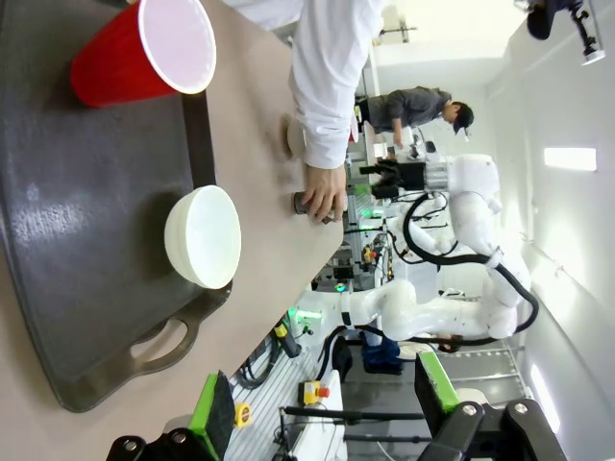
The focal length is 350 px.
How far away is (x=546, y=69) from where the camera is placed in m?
2.627

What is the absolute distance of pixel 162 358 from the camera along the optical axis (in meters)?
0.313

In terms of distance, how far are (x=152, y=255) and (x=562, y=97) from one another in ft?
12.048

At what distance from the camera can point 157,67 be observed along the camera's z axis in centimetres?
20.0

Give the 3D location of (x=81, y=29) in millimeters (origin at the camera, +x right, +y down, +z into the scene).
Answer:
(-208, -199, 242)

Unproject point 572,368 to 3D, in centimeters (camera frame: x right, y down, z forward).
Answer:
(268.2, 128.4, 250.9)

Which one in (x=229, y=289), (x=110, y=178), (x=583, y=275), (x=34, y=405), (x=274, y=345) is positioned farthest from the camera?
(x=583, y=275)

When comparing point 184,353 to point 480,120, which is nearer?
point 184,353

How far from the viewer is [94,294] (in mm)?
278

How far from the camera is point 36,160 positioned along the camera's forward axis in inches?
8.62

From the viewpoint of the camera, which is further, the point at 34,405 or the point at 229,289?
the point at 229,289

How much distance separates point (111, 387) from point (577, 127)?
3558mm

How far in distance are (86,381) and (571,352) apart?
151.12 inches

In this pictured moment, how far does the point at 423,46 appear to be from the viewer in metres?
3.560

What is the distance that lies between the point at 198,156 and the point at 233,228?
0.101m

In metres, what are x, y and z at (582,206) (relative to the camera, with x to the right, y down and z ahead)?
(2.553, -0.289, 2.403)

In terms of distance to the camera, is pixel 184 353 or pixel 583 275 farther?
pixel 583 275

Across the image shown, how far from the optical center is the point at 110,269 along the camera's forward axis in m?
0.299

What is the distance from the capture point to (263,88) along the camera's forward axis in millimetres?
643

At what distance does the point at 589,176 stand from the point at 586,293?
105.3cm

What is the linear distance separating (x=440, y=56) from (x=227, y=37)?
12.993ft

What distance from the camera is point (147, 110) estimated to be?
13.49 inches

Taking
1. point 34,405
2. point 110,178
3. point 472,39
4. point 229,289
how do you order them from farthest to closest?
point 472,39
point 229,289
point 110,178
point 34,405
